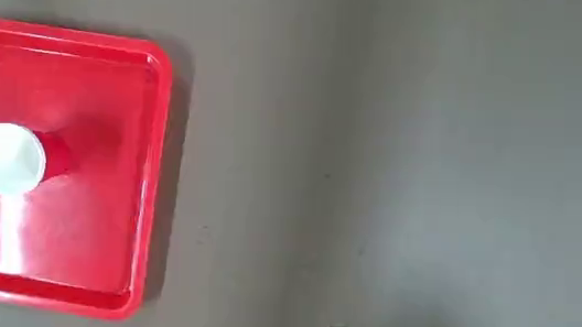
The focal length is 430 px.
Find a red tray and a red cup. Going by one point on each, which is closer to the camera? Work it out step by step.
Red tray: pixel (98, 248), depth: about 53.9 cm
Red cup: pixel (12, 160), depth: about 42.0 cm
Compare the depths: 42.0 < 53.9
Closer to the camera: red cup
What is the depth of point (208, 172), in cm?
52.2
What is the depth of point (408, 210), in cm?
51.7
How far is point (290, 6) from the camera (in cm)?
49.5
